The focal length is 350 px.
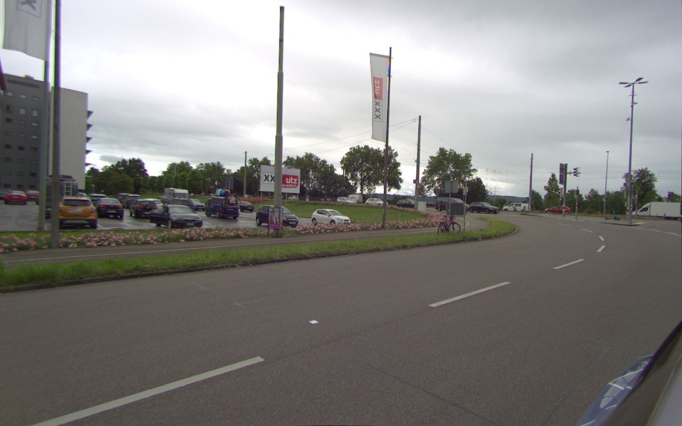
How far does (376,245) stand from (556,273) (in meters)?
6.08

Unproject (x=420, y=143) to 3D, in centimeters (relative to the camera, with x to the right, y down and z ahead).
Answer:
(1078, -809, 4518)

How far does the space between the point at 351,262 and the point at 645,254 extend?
35.0 feet

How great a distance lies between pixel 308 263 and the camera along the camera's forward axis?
384 inches

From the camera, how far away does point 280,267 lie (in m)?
9.05

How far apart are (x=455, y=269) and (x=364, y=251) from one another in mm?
4175

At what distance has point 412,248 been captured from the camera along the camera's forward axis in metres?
13.7

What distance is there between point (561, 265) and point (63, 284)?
12152mm

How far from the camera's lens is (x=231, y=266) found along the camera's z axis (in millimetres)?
9191

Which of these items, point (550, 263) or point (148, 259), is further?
point (550, 263)

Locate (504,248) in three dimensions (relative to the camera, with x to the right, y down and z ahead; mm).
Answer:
(6661, 1498, 13971)

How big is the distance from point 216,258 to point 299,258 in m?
2.46

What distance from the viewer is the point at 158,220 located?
20967 mm

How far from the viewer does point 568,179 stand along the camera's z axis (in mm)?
42384

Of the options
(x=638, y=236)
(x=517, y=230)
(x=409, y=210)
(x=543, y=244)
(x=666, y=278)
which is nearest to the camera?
(x=666, y=278)

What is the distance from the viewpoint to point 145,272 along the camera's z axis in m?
7.93

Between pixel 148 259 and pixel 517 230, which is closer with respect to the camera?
pixel 148 259

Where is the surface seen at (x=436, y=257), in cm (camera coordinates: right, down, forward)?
(323, 151, 1141)

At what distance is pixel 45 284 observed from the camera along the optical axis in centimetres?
676

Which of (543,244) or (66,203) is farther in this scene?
(66,203)

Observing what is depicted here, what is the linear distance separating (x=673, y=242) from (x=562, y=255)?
30.4ft

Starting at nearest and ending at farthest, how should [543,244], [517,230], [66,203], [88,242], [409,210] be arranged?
1. [88,242]
2. [543,244]
3. [66,203]
4. [517,230]
5. [409,210]

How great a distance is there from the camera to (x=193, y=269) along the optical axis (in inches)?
340
